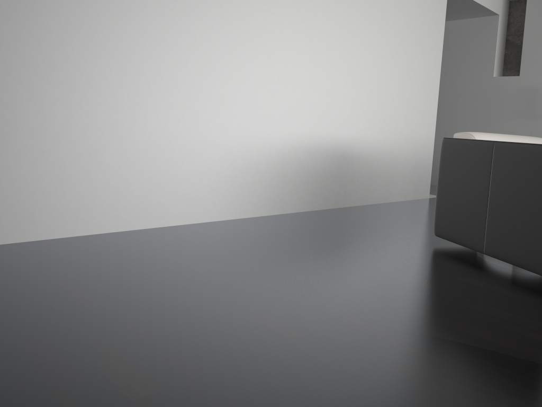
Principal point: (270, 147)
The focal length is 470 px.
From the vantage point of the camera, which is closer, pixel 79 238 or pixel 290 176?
pixel 79 238

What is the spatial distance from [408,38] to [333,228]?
230cm

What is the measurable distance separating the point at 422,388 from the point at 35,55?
212cm

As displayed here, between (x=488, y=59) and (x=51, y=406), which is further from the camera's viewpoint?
(x=488, y=59)

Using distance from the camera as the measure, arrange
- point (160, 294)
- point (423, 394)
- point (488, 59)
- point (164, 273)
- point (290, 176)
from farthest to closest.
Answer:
point (488, 59) > point (290, 176) > point (164, 273) > point (160, 294) > point (423, 394)

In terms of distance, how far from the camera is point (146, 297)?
66.4 inches

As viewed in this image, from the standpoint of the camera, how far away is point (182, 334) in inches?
55.8

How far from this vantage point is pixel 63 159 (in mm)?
2366

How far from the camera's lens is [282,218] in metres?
3.32

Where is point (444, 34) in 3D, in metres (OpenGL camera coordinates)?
(2.40, 1.56, -6.43)

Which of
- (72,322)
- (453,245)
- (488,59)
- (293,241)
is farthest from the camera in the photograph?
(488,59)

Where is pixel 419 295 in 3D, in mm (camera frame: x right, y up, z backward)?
(611, -610, -1919)

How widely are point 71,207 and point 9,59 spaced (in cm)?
78

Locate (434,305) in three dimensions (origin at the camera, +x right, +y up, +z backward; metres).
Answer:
(0.64, -0.62, -1.82)

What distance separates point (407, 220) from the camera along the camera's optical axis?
11.8 ft

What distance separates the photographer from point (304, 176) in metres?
3.63

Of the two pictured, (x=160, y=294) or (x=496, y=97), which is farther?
(x=496, y=97)

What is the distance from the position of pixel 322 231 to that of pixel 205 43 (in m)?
1.40

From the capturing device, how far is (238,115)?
123 inches

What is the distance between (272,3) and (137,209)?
5.45 ft

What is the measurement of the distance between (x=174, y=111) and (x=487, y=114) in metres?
4.64

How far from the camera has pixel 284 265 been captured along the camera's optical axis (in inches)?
86.8

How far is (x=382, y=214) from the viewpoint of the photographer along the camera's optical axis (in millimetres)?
3777
